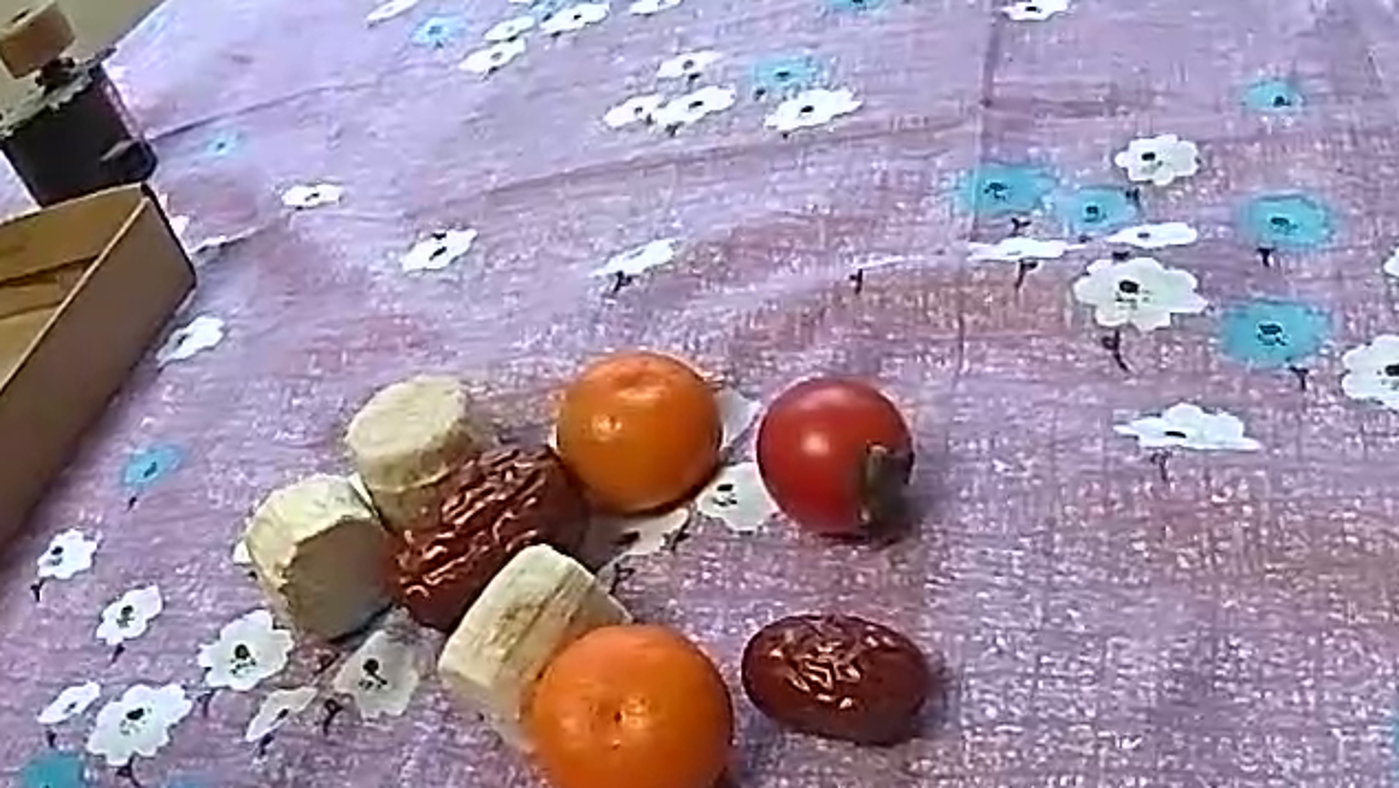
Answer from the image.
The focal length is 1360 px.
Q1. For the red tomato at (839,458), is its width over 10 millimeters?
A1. Yep

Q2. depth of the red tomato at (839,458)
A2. ~247 millimeters

